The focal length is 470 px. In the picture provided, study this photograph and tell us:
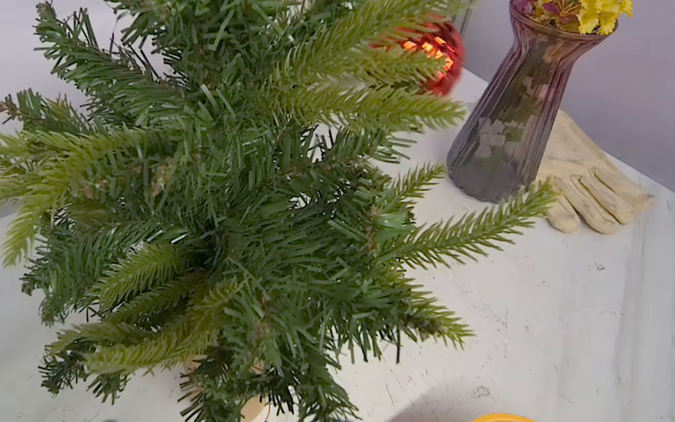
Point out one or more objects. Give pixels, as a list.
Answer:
- glittery red ornament (439,54)

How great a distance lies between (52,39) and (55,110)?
1.37 inches

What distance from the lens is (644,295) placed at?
58.1cm

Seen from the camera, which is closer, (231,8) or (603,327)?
(231,8)

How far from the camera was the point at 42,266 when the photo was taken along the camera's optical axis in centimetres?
24.1

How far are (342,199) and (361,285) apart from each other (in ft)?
0.13

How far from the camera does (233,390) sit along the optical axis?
0.21 meters

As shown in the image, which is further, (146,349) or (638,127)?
(638,127)

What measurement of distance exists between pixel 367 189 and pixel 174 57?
103mm

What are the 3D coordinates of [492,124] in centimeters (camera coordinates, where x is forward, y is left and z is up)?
(59.6, -17.1, 9.6)

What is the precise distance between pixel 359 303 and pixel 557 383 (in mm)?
349

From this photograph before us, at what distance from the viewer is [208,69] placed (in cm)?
18.8

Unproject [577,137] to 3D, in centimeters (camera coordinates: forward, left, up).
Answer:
(74.2, -32.1, 9.9)

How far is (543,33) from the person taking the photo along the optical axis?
50.2 centimetres

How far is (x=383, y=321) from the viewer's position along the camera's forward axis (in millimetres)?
218

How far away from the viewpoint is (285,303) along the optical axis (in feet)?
0.65

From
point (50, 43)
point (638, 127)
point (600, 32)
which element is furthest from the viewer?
point (638, 127)

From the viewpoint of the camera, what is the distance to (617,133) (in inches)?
30.93
